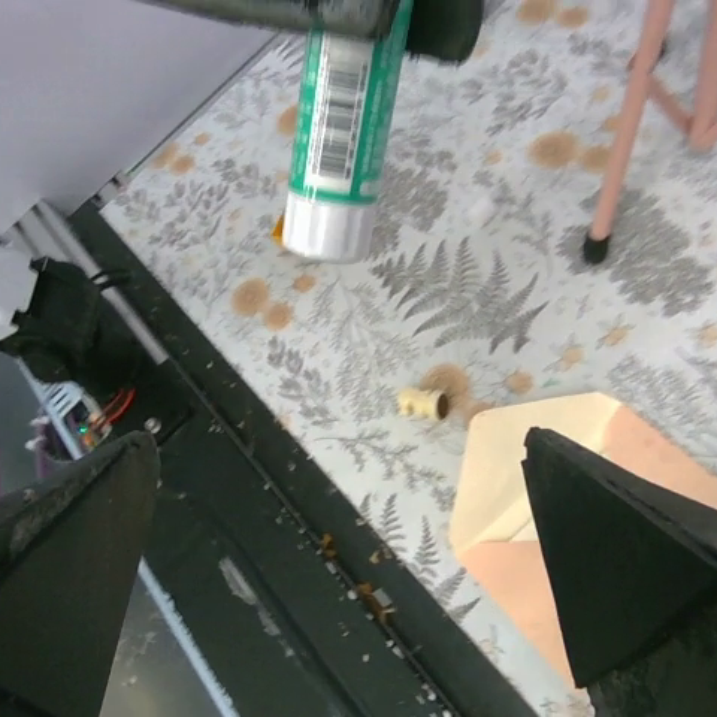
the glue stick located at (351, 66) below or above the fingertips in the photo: above
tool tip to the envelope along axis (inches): 7.2
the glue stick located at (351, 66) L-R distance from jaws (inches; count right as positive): +0.1
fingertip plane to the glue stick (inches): 1.4
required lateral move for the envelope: right
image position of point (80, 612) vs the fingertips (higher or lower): lower
